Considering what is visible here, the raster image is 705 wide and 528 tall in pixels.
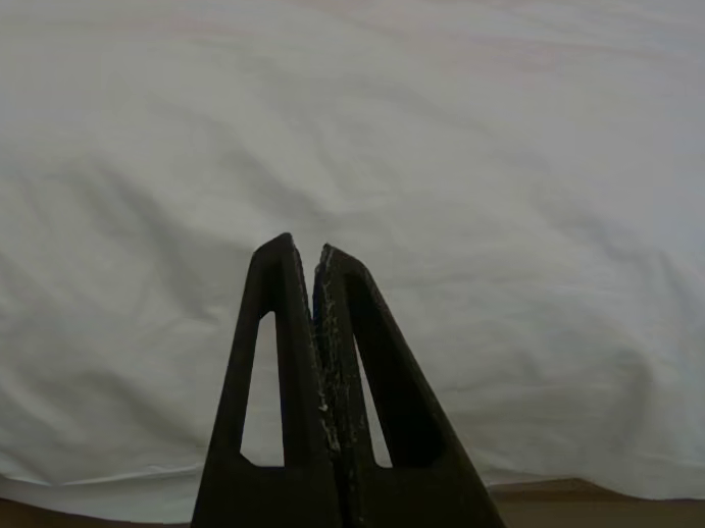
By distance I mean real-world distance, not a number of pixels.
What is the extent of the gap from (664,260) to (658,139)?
0.255ft

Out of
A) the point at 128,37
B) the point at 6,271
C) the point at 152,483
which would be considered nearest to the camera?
the point at 6,271

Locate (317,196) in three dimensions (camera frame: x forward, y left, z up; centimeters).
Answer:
(35.3, 2.0, 3.6)

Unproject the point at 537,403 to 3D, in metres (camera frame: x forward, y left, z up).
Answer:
(0.381, -0.101, -0.078)

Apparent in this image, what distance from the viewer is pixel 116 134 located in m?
0.340

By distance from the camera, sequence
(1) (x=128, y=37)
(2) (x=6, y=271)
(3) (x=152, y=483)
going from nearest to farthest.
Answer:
(2) (x=6, y=271), (1) (x=128, y=37), (3) (x=152, y=483)

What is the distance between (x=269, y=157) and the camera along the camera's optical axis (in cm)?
35.5

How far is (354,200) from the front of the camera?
355 mm

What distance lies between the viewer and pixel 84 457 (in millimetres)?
377

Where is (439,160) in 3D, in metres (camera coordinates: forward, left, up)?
(0.365, -0.045, 0.055)

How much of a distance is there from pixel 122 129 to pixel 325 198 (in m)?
0.114

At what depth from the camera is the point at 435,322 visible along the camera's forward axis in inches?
14.04

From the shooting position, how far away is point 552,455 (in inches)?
16.92

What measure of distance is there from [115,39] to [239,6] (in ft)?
0.260

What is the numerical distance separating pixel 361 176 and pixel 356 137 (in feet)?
0.078

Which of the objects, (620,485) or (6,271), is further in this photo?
(620,485)

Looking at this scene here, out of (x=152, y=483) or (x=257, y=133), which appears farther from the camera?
(x=152, y=483)

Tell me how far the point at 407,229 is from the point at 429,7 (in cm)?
17.7

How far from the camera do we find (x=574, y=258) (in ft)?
1.185

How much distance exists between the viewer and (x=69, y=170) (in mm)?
331

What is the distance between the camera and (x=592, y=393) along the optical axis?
1.240ft

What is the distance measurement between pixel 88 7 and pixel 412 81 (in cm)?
20.2

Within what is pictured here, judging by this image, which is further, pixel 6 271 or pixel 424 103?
pixel 424 103
